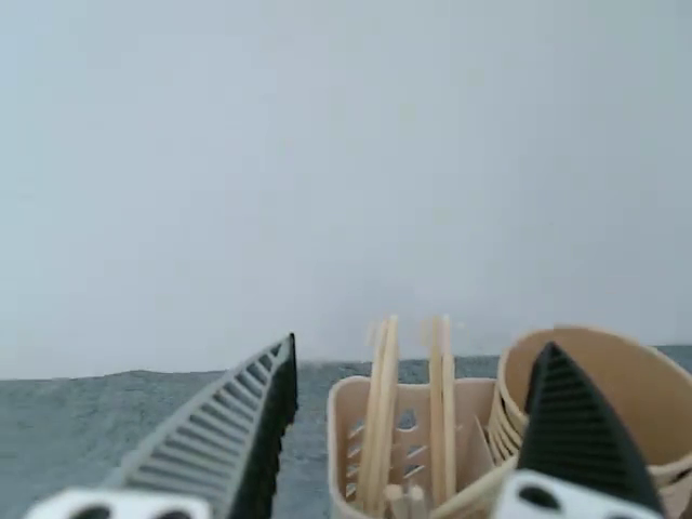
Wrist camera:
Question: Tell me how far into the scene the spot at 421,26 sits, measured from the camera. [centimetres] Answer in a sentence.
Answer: Looking through the camera, the spot at 421,26 is about 34 centimetres away.

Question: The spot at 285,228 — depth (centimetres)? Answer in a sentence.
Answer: The camera sees the spot at 285,228 at a depth of 40 centimetres.

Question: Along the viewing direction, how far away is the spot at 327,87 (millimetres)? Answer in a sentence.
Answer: The spot at 327,87 appears at a camera distance of 351 millimetres.

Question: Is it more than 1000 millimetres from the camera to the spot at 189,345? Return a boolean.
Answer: false

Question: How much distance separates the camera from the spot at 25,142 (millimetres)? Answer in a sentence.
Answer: The distance between the lens and the spot at 25,142 is 336 millimetres.

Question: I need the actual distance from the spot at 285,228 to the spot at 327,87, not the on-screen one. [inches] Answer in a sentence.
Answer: The estimated distance from the spot at 327,87 to the spot at 285,228 is 5 inches.

